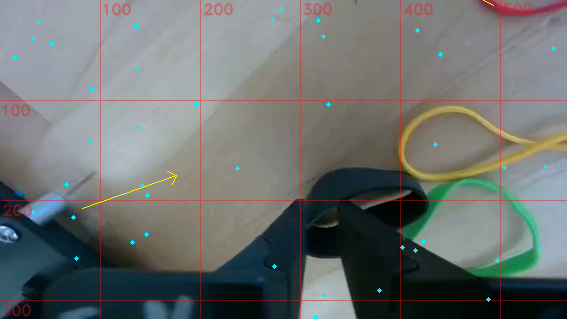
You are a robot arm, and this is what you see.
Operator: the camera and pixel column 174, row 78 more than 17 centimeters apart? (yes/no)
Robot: No
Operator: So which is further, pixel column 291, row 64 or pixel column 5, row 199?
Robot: pixel column 5, row 199
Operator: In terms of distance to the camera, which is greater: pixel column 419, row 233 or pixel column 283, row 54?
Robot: pixel column 419, row 233
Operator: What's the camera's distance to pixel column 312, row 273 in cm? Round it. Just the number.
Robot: 15
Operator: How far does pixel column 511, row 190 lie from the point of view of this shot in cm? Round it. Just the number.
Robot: 11
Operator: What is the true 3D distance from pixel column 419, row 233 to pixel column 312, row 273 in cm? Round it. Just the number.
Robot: 6
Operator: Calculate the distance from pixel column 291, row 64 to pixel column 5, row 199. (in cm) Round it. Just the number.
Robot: 16
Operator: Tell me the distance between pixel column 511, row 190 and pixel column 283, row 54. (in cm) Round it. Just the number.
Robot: 10
